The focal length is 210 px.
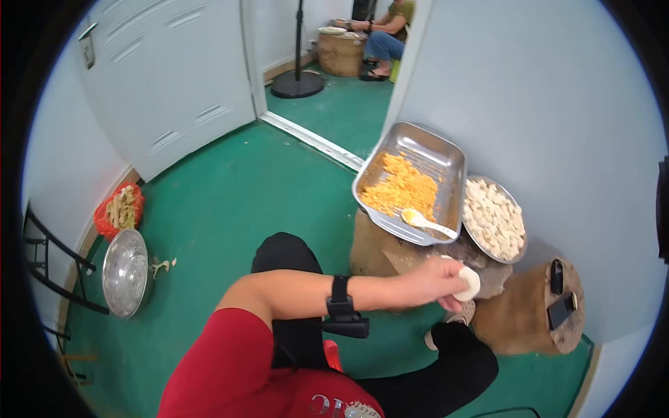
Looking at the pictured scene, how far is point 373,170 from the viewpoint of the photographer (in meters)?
0.513

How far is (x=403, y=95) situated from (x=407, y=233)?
1.455ft

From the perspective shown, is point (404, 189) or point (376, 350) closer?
point (404, 189)

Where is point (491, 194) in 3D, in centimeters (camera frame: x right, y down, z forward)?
(41.6, -4.7, 52.4)

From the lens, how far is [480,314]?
67.5 centimetres

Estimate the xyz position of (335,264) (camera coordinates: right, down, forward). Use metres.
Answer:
(-0.054, 0.210, 0.819)

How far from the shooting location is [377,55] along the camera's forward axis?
1.547 m

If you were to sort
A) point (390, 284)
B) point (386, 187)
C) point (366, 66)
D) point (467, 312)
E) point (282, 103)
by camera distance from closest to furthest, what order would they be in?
point (390, 284) < point (386, 187) < point (467, 312) < point (282, 103) < point (366, 66)

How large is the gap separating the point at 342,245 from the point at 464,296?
24.70 inches

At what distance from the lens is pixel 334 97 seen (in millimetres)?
1480

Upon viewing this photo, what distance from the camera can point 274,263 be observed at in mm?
345

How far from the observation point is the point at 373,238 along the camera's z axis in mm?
454

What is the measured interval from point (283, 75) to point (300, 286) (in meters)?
1.776

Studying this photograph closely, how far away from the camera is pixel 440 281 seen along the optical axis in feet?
0.830

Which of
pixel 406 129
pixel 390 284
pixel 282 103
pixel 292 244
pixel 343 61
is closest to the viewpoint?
pixel 390 284

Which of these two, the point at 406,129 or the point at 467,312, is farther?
the point at 467,312

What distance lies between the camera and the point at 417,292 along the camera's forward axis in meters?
0.253

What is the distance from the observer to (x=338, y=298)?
26.4 centimetres

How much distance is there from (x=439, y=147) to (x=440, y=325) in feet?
1.882

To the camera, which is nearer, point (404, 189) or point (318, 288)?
point (318, 288)

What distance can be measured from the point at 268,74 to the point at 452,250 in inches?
71.60

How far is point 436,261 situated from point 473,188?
354 millimetres

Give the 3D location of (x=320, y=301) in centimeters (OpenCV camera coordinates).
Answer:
(-3.8, 12.2, 26.6)
